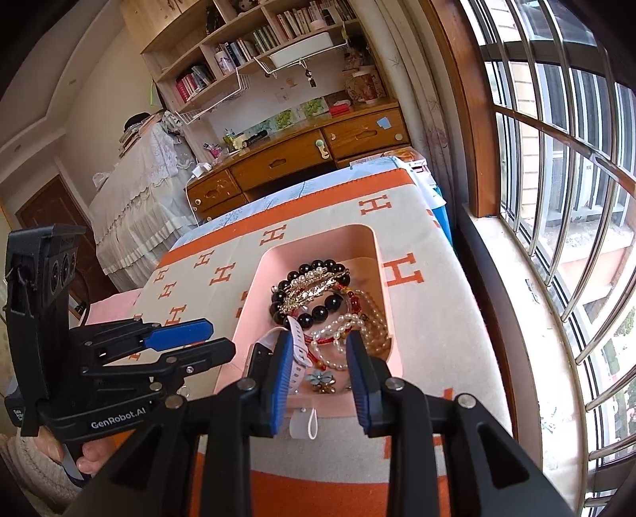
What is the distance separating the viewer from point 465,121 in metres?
0.532

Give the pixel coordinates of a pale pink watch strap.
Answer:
(298, 342)

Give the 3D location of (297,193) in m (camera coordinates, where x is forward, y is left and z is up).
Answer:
(0.508, 0.048, 0.174)

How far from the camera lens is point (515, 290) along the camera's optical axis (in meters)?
0.492

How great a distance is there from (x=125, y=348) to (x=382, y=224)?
0.309m

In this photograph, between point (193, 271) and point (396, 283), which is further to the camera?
point (193, 271)

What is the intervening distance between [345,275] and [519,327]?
52.1 cm

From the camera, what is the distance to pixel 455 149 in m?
0.732

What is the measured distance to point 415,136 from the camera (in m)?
0.804

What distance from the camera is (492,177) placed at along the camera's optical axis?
610 mm

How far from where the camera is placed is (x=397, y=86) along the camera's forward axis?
0.677 metres

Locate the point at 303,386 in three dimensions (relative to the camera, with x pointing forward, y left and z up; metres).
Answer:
(0.173, 0.012, -0.086)

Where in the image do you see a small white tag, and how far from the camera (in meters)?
[304, 424], 0.134 meters

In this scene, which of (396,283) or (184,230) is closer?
(396,283)

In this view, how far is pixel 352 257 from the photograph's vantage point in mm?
275

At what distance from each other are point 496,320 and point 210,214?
4.681ft

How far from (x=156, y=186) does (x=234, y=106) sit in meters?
0.721

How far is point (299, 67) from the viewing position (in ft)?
3.420

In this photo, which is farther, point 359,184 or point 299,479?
point 359,184
